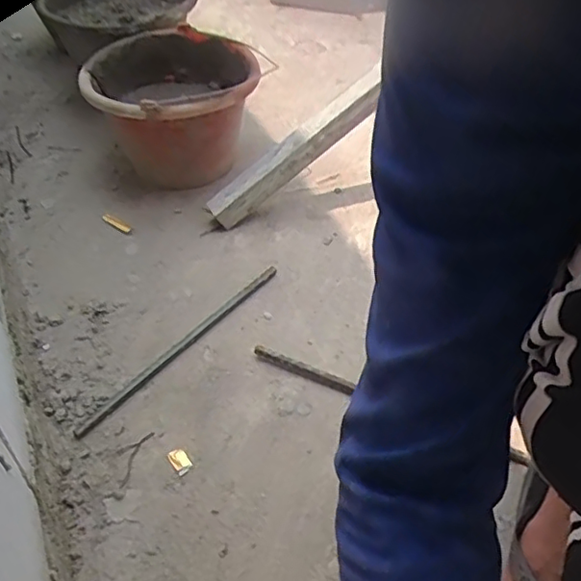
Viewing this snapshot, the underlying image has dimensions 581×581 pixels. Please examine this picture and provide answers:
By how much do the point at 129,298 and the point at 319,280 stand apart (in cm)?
24.0

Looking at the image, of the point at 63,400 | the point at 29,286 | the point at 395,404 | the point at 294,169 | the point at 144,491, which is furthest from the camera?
the point at 294,169

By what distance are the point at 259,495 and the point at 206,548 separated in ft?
0.219

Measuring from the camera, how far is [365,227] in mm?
841

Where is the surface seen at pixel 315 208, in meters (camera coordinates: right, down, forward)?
(0.037, -0.119, 0.879)

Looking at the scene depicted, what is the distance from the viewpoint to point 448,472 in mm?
305

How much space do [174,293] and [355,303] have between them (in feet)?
0.733

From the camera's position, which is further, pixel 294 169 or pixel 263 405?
pixel 294 169

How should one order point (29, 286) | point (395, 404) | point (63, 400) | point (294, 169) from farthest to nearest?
point (294, 169)
point (29, 286)
point (63, 400)
point (395, 404)

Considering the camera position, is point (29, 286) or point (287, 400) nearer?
point (287, 400)

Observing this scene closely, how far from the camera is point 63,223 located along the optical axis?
0.825 m

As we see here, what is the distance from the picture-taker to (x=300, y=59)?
3.974ft

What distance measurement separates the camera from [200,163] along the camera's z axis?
87.3 cm

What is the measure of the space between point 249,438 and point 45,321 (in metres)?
0.294

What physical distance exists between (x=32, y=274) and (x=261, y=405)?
0.350 metres

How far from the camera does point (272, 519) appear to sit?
55.7cm

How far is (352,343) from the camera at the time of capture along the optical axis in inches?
27.59

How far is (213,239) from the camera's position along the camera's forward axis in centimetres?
83.3

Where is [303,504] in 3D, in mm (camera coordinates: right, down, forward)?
(12, 201, 569)

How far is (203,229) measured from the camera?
843 mm

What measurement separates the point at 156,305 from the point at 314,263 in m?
0.212

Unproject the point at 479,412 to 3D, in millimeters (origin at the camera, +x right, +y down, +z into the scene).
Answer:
(90, 58, 287)

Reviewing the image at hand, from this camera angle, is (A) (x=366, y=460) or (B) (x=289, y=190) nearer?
(A) (x=366, y=460)
